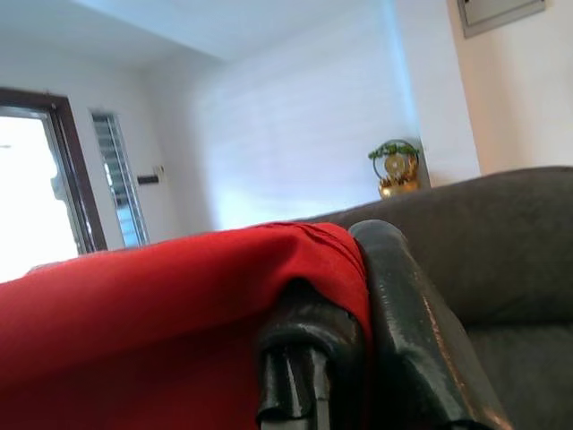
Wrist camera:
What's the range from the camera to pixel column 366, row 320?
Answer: 59 millimetres
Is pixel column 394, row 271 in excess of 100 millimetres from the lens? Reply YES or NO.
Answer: NO
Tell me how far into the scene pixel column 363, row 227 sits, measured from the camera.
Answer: 83 millimetres
